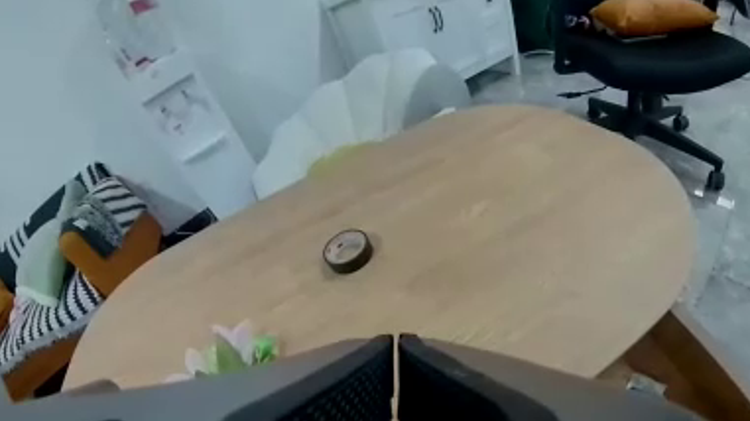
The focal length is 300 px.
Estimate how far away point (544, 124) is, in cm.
44.0
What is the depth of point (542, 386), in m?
0.07
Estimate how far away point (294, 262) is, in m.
0.37
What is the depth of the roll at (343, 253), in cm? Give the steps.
True span ≈ 5.8 cm
Opposite edges: (327, 265), (369, 237)
Apparent span = sqrt((369 - 327)^2 + (265 - 237)^2) = 50 px
Depth = focal length * true span / apparent span = 300 * 5.8 / 50 = 34.8 cm
